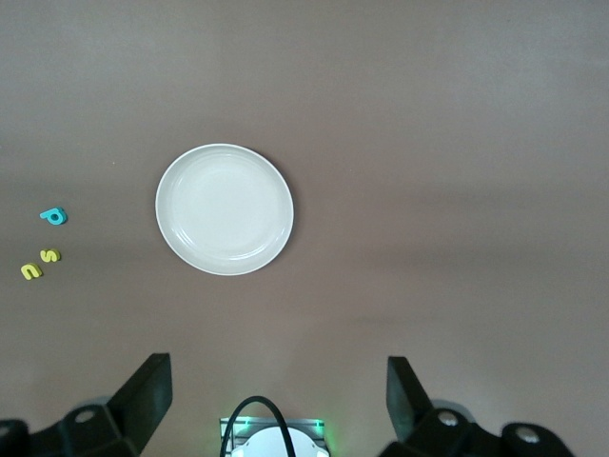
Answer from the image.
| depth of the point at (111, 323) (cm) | 62.3 |
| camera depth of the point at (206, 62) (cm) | 49.1 |
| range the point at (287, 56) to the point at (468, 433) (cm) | 48.8 |
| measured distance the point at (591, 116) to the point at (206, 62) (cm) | 53.8 |
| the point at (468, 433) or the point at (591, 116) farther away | point at (591, 116) |
